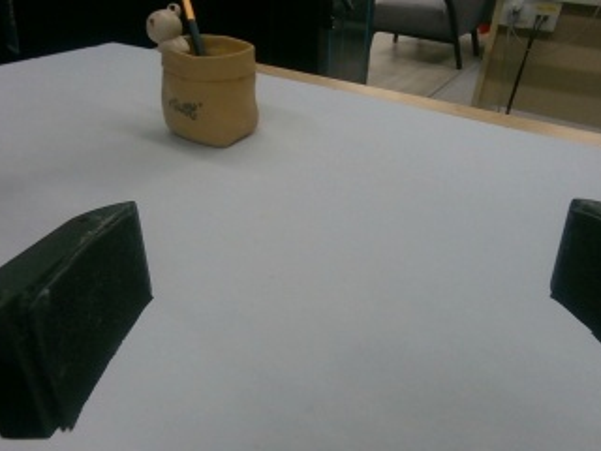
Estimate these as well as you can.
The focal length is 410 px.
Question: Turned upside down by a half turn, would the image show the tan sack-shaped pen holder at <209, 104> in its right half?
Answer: yes

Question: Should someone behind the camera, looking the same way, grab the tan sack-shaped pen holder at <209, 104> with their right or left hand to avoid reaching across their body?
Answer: left

